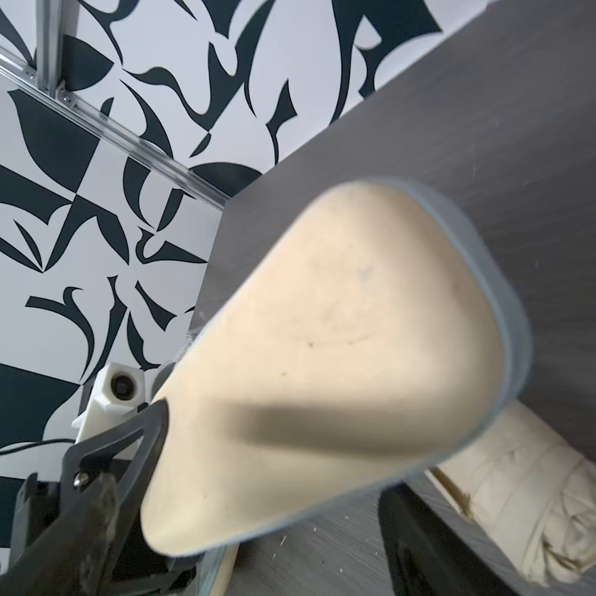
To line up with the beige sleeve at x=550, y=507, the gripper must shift right.
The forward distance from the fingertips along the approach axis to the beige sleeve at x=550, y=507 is 2.7 cm.
